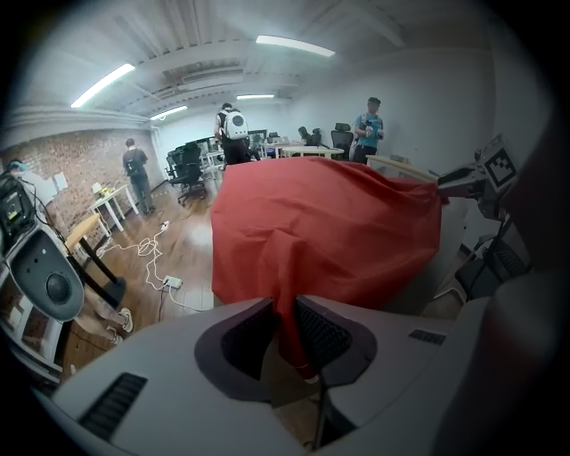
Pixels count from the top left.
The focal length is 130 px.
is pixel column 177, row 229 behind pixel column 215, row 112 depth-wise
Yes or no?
no
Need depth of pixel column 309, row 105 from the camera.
I'd say 3.23 m.
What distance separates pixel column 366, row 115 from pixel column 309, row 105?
Just about 2.58 m.
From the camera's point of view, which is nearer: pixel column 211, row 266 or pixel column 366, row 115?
Should be pixel column 211, row 266.
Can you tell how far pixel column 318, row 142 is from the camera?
3.43 m from the camera.
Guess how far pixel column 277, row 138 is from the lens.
Depth: 3.60 m.
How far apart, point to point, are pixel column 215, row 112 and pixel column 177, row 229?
About 4.71 m.
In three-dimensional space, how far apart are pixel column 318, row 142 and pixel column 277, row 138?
Looks like 1.22 m.
